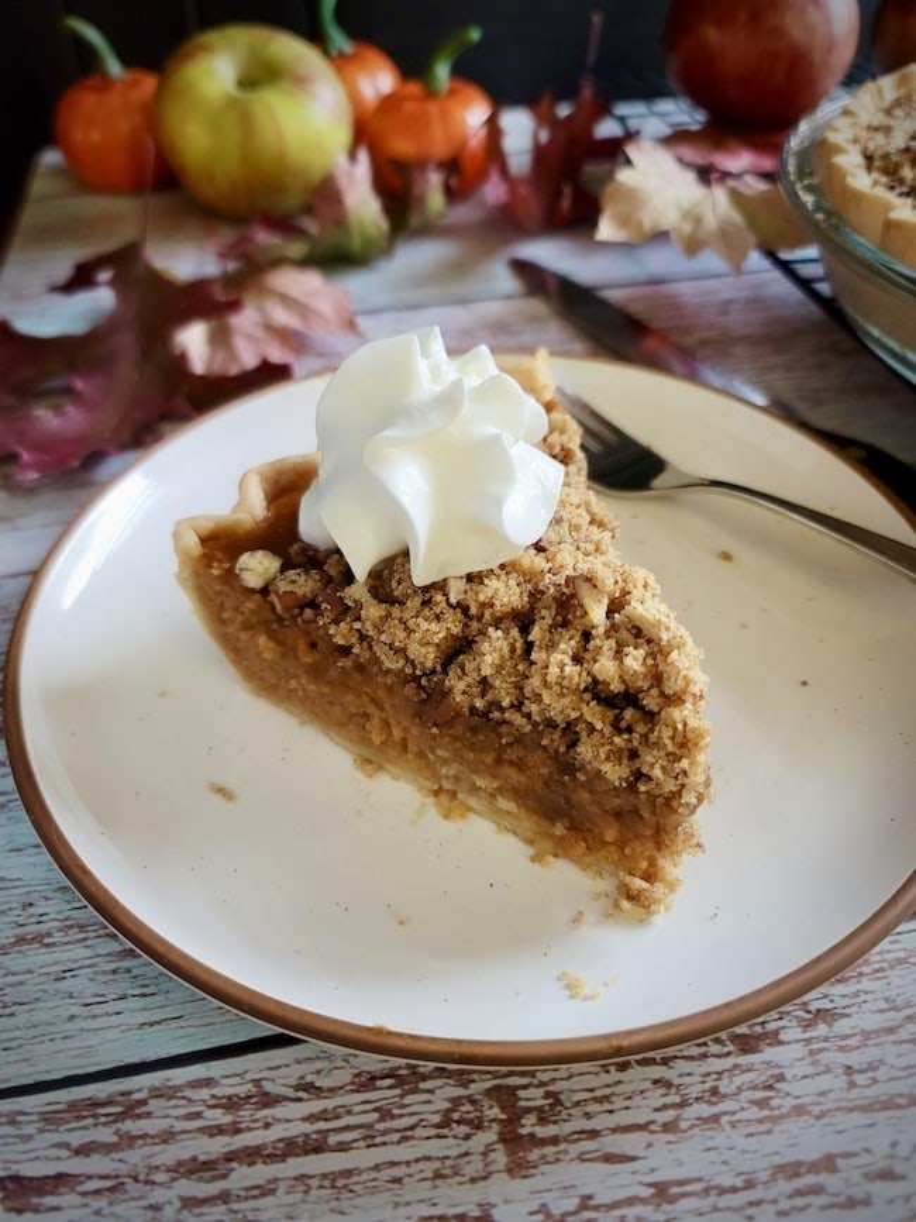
[request] For a two-finger grasp, how wide is the swirl of whipped cream? Tell me briefly.
[reply] About 0.052 meters across.
